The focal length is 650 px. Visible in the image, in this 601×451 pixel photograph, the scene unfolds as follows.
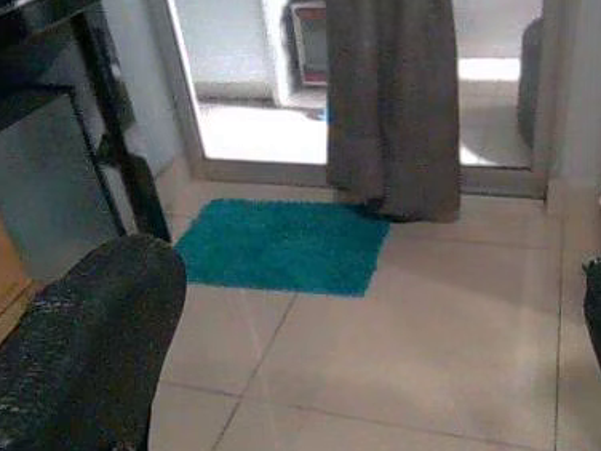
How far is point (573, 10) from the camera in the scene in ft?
3.98

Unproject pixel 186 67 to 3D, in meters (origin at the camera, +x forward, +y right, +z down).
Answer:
(1.625, -0.280, -0.389)

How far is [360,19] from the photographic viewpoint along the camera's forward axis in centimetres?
117.8

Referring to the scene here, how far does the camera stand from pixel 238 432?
43.40 inches

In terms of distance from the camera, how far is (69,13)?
1.17 meters

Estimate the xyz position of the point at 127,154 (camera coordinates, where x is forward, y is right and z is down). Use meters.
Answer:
(1.435, -0.374, -0.154)

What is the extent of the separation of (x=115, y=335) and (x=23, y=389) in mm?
12

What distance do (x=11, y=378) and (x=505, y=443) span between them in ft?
3.47

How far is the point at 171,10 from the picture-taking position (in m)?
1.55

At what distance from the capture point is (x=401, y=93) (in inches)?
48.62

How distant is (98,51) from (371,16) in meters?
0.54

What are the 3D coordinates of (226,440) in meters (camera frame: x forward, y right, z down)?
(1.095, -0.122, 0.359)

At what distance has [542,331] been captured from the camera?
1.17 m

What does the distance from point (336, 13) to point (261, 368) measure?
2.205ft

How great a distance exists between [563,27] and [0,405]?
137.7 cm

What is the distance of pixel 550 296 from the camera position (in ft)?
4.06

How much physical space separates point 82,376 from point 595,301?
0.07 meters

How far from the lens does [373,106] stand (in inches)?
50.15
